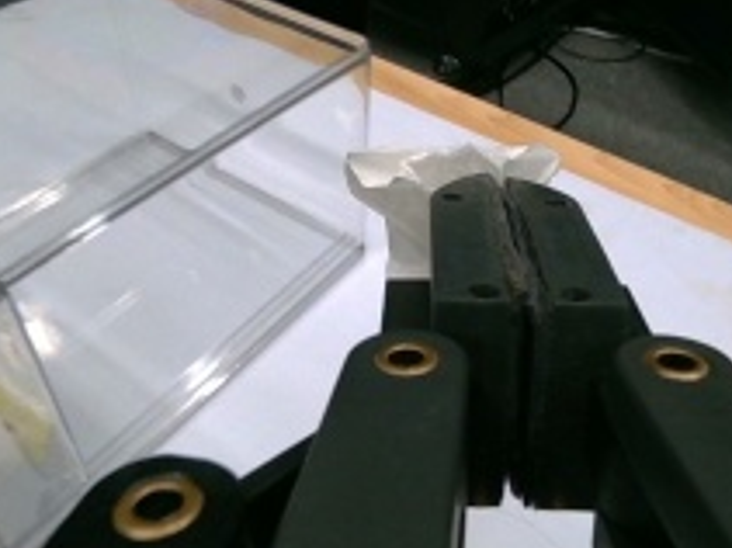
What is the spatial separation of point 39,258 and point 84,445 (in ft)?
0.267

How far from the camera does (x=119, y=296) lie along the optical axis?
0.774ft

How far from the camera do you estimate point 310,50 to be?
304mm

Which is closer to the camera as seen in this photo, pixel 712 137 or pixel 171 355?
pixel 171 355

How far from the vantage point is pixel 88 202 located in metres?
0.386

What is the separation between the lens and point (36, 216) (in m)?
0.379

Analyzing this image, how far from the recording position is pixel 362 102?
302 millimetres

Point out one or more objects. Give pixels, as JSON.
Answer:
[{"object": "small white paper packet", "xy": [407, 209]}]

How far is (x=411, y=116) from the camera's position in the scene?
0.447m

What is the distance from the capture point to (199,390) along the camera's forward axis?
30.2cm

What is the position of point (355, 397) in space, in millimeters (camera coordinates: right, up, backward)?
(-1, -11, -69)

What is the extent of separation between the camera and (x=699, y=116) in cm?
163.4

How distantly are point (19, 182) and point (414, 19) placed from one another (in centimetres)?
126.4

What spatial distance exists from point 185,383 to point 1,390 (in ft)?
0.273

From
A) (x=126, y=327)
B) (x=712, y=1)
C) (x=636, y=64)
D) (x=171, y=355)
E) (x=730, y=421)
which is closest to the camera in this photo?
(x=730, y=421)

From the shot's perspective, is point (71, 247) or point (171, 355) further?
point (171, 355)

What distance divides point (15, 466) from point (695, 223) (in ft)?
1.104

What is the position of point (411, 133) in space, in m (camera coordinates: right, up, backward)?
(0.027, 0.082, -0.434)
